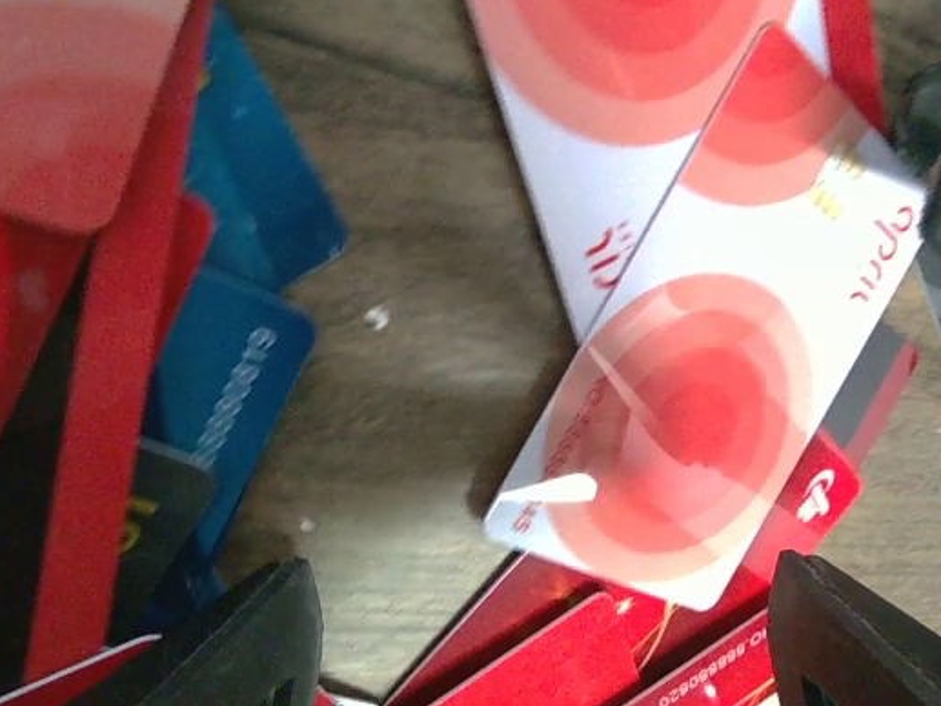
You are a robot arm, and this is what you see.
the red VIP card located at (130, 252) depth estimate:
69 millimetres
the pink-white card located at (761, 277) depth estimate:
115 millimetres
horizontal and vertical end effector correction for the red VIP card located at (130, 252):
left: 41 millimetres, then up: 50 millimetres
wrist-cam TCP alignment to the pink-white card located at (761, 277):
right: 35 millimetres, then up: 32 millimetres
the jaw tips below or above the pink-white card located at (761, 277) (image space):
below
